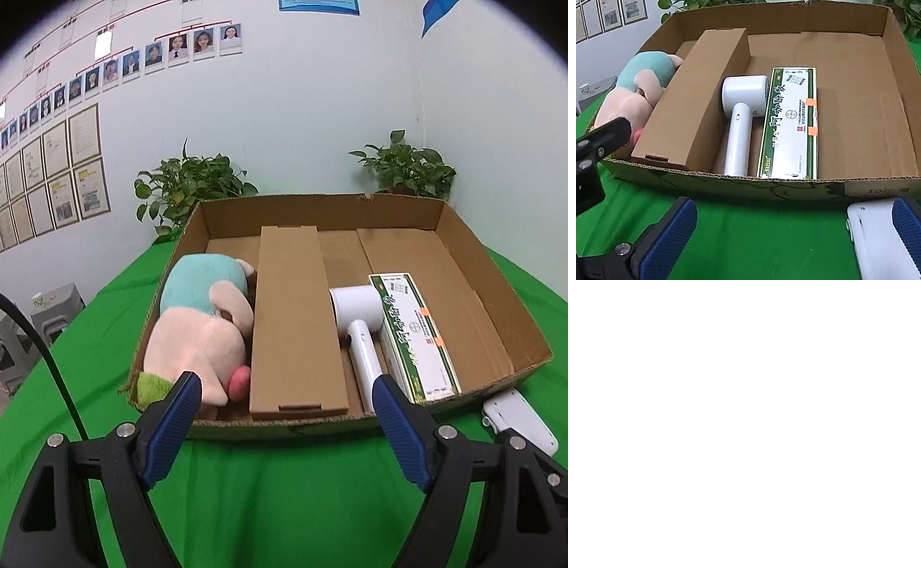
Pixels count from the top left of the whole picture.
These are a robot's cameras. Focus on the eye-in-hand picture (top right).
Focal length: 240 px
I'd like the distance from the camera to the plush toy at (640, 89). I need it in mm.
302 mm
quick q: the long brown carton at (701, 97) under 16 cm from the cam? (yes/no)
no
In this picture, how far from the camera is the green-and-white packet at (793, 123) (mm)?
281 mm
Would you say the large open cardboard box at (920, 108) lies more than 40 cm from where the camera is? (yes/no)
no
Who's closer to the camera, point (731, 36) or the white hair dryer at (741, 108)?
the white hair dryer at (741, 108)
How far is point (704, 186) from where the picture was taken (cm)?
24.8 cm
